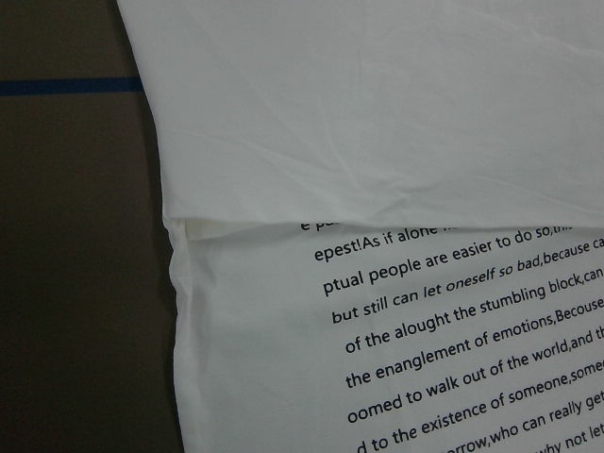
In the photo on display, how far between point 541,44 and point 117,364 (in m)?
0.398

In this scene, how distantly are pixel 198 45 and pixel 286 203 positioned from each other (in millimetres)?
124

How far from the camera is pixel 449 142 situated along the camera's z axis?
331 millimetres

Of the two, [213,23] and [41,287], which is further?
[213,23]

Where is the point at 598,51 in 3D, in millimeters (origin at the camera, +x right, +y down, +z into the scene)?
(249, -150, 367)

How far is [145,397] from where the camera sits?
27.2 cm

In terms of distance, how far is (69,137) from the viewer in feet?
0.918

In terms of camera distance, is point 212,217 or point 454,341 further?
point 454,341

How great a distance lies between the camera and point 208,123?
0.297m

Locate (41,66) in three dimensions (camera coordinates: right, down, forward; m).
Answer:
(-0.168, -0.105, 0.281)

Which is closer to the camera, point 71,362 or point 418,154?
point 71,362

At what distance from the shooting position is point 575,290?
33.9 cm

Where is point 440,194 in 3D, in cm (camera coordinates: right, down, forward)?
(10.2, -2.5, 32.6)

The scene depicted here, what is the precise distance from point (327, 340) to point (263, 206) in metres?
0.100

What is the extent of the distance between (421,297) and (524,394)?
0.347ft

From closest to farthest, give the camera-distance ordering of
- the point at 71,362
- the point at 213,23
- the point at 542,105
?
the point at 71,362 < the point at 213,23 < the point at 542,105

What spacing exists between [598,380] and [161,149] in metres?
0.363

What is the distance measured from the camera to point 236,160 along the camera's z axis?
298 millimetres

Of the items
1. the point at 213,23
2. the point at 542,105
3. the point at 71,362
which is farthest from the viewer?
the point at 542,105

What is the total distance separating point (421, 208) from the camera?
32.2cm

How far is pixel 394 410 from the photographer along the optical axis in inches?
11.76

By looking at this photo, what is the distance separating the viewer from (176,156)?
290 mm

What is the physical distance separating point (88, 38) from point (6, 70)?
0.054m
